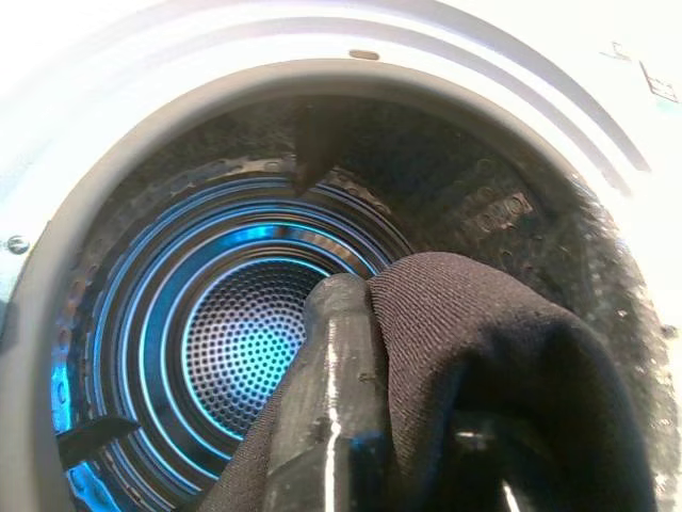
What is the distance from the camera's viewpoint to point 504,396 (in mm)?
62

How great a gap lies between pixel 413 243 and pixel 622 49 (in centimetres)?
40.8

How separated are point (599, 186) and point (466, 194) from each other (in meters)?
0.124

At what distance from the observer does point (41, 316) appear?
185mm

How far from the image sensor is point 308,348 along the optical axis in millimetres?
66

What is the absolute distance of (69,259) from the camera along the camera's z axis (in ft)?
0.645

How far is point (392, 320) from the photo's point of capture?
6.9 centimetres

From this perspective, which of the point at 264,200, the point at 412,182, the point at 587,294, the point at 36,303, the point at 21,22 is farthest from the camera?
the point at 264,200

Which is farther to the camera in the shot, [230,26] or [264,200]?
[264,200]

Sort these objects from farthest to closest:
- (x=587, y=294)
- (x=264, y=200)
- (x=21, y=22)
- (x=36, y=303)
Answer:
(x=264, y=200) → (x=587, y=294) → (x=21, y=22) → (x=36, y=303)

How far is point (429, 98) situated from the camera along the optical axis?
0.286m

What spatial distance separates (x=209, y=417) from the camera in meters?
0.697

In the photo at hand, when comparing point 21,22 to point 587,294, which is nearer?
point 21,22

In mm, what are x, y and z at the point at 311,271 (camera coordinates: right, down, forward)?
(-50, 28, 775)

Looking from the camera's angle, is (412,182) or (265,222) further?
(265,222)

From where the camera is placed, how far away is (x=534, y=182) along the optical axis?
0.326 meters

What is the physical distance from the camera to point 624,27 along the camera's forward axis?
355 millimetres

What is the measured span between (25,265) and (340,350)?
187 millimetres

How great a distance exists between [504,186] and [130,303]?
1.707ft

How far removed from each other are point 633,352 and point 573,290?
58 millimetres

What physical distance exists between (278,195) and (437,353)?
664mm

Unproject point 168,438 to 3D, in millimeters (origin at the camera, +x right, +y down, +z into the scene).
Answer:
(-259, 278, 650)

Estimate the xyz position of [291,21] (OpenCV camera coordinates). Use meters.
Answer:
(-0.029, -0.144, 0.262)
